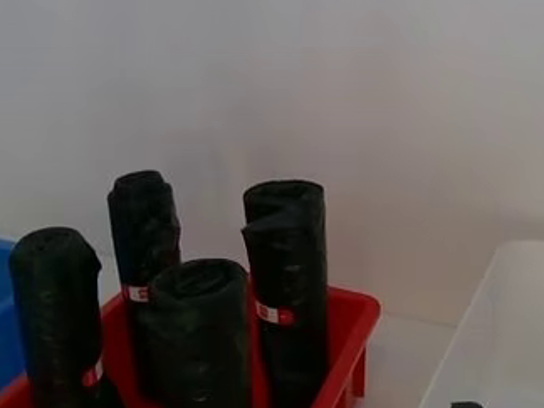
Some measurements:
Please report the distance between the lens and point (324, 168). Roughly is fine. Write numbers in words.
Fifty-four centimetres
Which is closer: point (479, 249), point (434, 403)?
Point (434, 403)
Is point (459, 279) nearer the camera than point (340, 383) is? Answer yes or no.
No
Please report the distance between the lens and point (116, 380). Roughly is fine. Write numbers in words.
Forty-five centimetres
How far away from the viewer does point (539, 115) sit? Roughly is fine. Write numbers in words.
Forty-five centimetres
